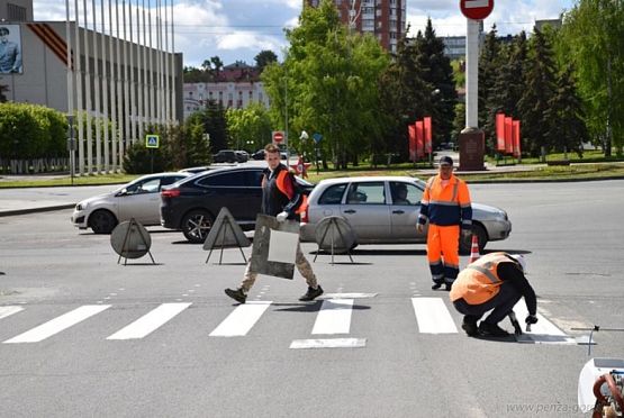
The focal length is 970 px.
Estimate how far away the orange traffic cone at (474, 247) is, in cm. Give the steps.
Opposite edges: (475, 234), (471, 262)
Actual size ≈ 31.2 cm
Size in the image = √((475 - 471)² + (262 - 234)²) = 28 px
Depth = focal length · actual size / size in the image = 970 · 31.2 / 28 = 1080.9 cm
